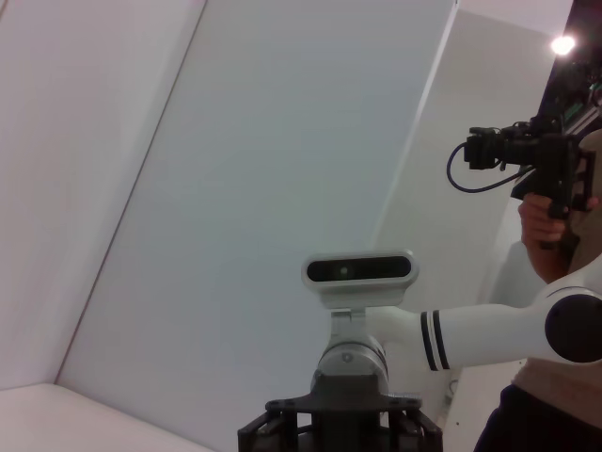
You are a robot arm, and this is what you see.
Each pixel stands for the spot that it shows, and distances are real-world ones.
Between the spot at pixel (78,60) and the spot at pixel (55,50), the distance is 4.4 cm.
The range from the camera to the spot at pixel (244,162) is 89.3 cm.
The z-distance from the camera to the spot at pixel (115,208) is 88.7 cm.
Depth-wise, of the spot at pixel (217,109) and the spot at pixel (55,50), the nearer is the spot at pixel (55,50).
The spot at pixel (78,60) is at a depth of 68.9 cm.
